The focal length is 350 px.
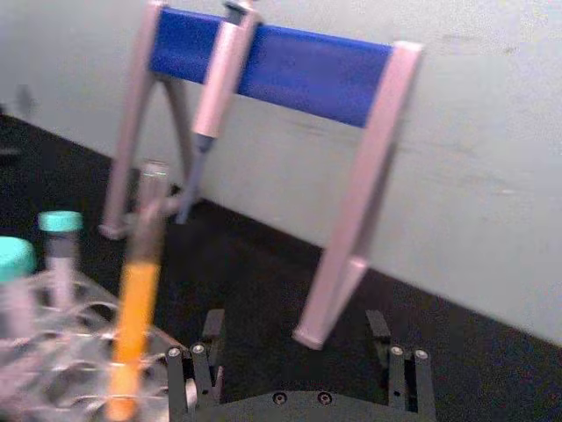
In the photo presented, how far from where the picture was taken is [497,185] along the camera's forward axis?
36.8 cm

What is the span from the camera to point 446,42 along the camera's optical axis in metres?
0.348

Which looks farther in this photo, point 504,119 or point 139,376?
point 504,119

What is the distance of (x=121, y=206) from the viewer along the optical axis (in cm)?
42.1

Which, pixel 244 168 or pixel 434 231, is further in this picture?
pixel 244 168

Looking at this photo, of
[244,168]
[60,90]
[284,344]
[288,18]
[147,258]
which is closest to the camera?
[147,258]

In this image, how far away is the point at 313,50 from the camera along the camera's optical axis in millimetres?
298

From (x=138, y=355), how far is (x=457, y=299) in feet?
1.235

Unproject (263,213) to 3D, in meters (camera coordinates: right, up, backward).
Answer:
(-0.023, -0.003, -0.529)

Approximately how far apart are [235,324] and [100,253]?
0.187m

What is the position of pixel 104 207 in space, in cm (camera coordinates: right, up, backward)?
(-25.2, 0.6, -49.6)

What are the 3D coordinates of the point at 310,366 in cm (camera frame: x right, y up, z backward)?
(2.9, -14.0, -31.2)

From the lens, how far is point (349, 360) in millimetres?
324

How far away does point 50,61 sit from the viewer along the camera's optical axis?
652mm

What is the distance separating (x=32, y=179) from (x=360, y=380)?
544mm

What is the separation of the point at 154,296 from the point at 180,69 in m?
0.240

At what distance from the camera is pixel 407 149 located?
399 mm

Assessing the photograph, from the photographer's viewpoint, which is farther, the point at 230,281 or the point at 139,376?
the point at 230,281

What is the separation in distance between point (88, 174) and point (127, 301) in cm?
44.0

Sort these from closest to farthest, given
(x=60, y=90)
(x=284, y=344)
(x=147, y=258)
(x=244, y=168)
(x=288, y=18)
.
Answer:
(x=147, y=258), (x=284, y=344), (x=288, y=18), (x=244, y=168), (x=60, y=90)

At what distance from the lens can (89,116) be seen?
654 millimetres

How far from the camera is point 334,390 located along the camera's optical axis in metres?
0.294

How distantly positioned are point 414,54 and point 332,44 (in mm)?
69
